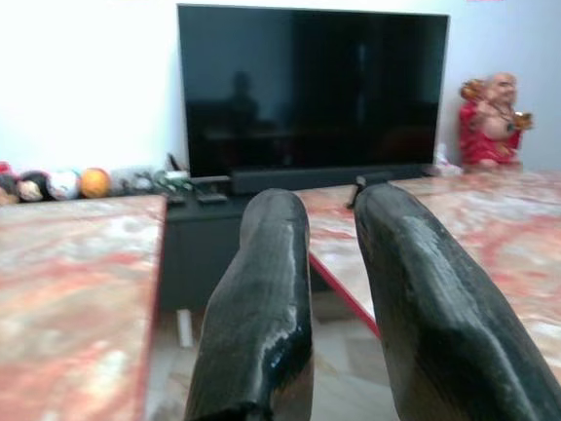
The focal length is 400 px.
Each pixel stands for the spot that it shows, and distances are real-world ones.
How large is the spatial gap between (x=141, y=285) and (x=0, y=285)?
19.3 cm

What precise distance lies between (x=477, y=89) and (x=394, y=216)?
1.88 m

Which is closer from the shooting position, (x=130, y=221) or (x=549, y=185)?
(x=130, y=221)

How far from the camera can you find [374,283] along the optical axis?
8.9 centimetres

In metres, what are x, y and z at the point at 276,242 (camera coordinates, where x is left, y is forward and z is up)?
(0.001, 0.070, -0.006)

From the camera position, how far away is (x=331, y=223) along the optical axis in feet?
2.39

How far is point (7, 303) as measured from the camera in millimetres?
468

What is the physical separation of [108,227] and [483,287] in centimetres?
75.2

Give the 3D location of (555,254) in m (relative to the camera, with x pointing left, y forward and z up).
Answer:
(-0.408, 0.581, -0.066)

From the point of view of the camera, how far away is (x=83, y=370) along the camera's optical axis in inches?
14.02

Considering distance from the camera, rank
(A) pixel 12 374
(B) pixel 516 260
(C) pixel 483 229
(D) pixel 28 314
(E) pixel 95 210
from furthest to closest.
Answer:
(E) pixel 95 210 → (C) pixel 483 229 → (B) pixel 516 260 → (D) pixel 28 314 → (A) pixel 12 374

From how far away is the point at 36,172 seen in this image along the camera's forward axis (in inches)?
56.94

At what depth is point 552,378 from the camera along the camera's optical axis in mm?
61

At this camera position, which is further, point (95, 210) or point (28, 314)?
point (95, 210)

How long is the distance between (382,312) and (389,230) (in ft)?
0.06

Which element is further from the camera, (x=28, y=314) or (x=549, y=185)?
(x=549, y=185)

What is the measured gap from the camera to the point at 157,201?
2.916 ft

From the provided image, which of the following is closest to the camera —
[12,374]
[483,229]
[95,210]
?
[12,374]

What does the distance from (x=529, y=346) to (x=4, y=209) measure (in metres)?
1.03

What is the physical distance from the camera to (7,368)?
0.36 metres

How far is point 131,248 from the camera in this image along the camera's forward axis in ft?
2.04

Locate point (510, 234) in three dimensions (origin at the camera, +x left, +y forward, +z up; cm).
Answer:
(-38.8, 65.9, -4.0)

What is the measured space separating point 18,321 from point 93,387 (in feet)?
0.55
